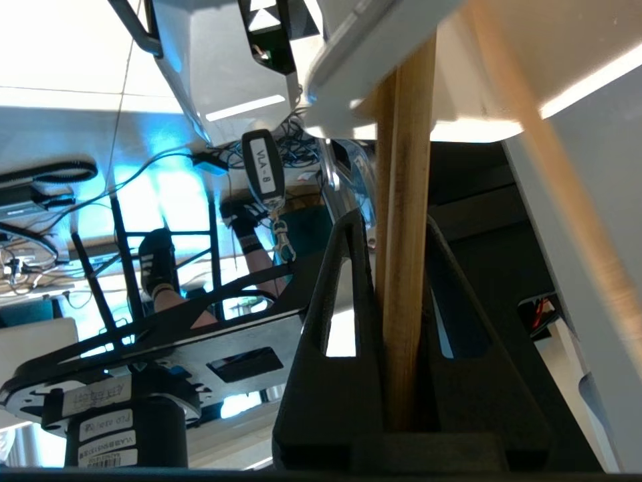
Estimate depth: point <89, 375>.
In camera coordinates, point <89, 375> has a depth of 301 millimetres.
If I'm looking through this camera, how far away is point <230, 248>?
The distance from the camera to point <230, 248> comes out to 1506 millimetres.
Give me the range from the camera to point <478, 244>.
Measured from the camera, point <478, 244> is 303 millimetres away.
